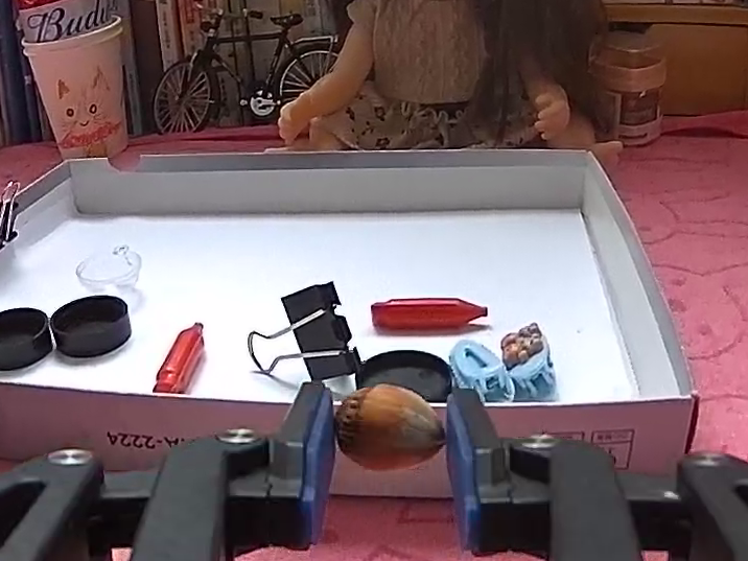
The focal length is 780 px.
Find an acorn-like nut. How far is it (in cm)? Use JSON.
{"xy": [392, 427], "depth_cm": 13.6}
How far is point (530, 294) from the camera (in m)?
0.328
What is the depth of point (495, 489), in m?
0.098
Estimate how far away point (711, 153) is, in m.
0.498
